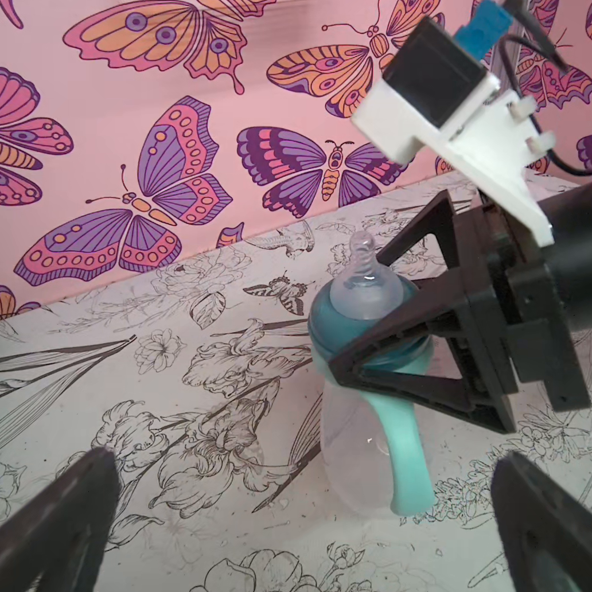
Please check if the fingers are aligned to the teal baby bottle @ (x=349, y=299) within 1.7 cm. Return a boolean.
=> false
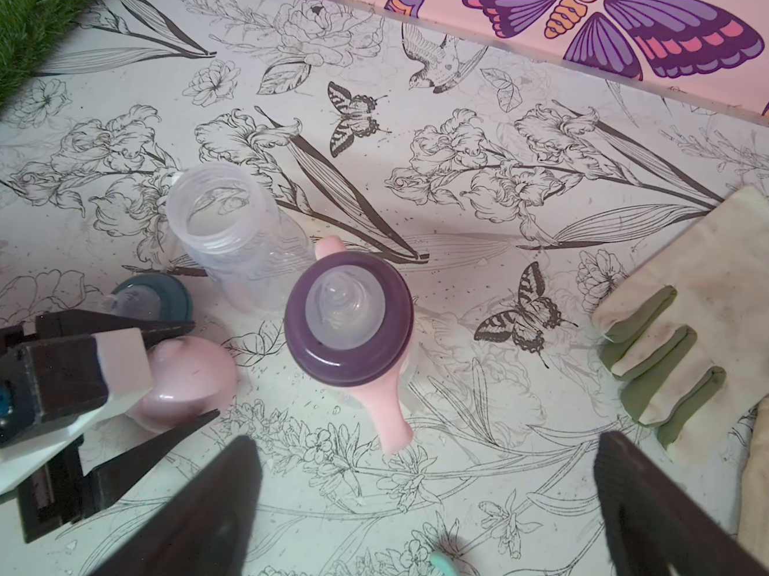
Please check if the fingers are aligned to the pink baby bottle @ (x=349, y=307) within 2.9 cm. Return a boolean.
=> false
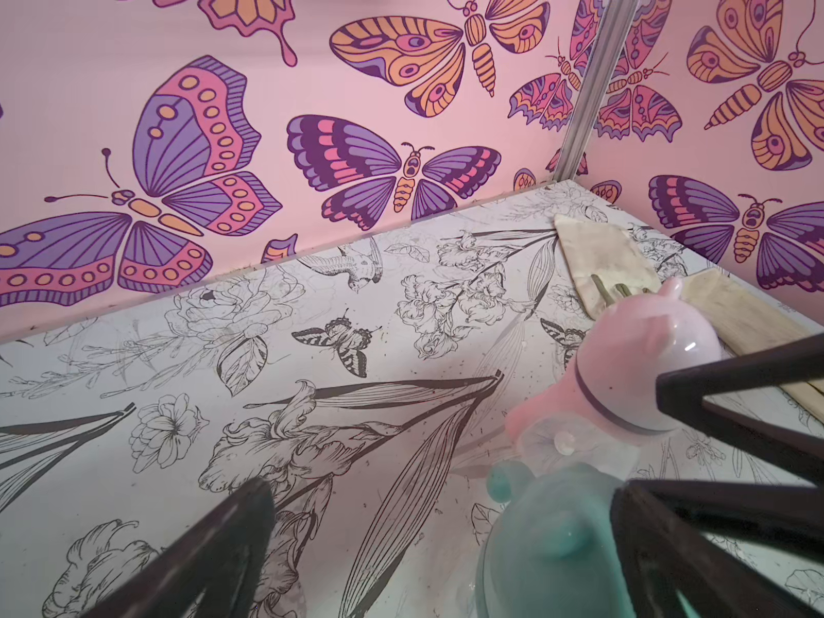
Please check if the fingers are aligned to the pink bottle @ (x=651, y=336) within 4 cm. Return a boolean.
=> false
